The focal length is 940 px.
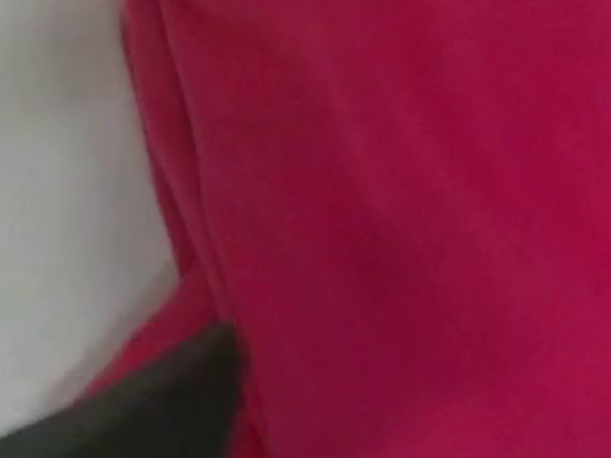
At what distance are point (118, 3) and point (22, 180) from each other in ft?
0.163

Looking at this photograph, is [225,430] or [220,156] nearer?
[225,430]

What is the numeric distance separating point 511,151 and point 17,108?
12.4 cm

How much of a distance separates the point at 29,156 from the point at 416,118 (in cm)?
9.5

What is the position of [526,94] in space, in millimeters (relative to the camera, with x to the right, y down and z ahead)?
(59, -36, 244)

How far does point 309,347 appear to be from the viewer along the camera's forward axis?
23.7 centimetres

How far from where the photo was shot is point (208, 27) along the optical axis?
0.221 meters

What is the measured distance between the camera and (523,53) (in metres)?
0.242

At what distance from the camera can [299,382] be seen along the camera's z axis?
0.239 metres

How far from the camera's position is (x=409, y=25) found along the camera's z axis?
0.233 metres

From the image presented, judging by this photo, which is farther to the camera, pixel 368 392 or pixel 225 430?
pixel 368 392

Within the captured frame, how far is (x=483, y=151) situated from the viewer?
0.244 metres

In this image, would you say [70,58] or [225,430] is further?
[70,58]

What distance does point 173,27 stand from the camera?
0.224m

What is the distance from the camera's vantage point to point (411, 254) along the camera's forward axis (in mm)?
241

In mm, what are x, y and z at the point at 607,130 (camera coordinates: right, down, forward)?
(84, -28, 254)

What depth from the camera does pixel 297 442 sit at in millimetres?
242

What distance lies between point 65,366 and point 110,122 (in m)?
0.062

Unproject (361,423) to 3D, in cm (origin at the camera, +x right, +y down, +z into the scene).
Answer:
(1.5, 5.1, 24.5)
